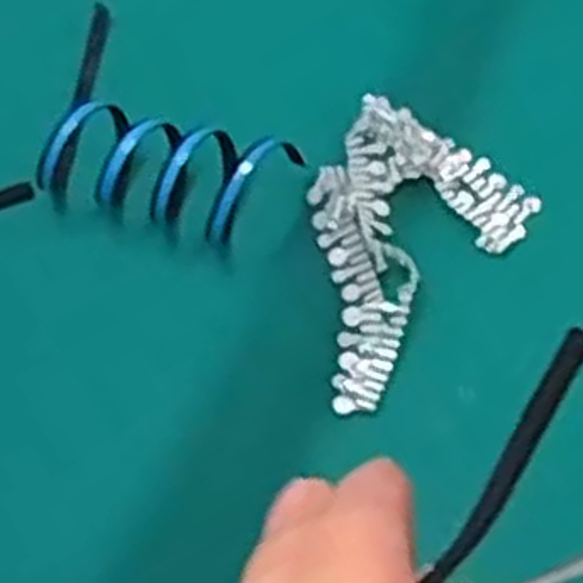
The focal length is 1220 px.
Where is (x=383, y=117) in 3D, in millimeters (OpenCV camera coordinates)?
(50, -95, 662)

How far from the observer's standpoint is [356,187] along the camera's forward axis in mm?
656

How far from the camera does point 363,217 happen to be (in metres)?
0.65

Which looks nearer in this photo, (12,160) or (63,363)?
(63,363)

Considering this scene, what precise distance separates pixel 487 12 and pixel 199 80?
0.589ft

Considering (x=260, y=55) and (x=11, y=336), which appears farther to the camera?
(x=260, y=55)

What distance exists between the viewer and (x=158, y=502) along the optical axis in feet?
1.91

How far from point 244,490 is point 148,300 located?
0.396 feet

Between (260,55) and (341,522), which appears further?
(260,55)

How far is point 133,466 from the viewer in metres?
0.60

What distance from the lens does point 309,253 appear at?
643 mm

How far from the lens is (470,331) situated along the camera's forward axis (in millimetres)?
608

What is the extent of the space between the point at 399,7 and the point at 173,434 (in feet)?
0.99

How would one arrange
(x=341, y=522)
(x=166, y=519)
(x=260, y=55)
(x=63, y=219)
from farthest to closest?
(x=260, y=55), (x=63, y=219), (x=166, y=519), (x=341, y=522)

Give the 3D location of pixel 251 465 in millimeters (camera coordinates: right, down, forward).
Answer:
(-18, 82, 590)

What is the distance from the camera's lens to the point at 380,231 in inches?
25.23

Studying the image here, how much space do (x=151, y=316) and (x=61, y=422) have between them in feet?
0.23

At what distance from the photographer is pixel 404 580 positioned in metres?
0.15

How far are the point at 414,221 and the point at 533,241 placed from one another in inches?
2.49

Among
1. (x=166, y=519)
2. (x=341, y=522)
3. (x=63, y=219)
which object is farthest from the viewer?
(x=63, y=219)

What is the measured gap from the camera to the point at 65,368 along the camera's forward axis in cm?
62.5

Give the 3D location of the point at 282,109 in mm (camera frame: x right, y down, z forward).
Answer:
(-6, -110, 734)

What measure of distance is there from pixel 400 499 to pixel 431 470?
41.6 centimetres
